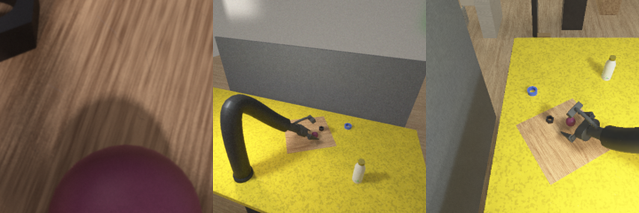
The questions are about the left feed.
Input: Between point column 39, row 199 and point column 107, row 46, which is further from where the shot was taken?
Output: point column 107, row 46
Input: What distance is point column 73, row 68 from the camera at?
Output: 14.2 cm
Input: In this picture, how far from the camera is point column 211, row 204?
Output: 12.5 cm
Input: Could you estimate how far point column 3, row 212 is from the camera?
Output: 11.9 cm
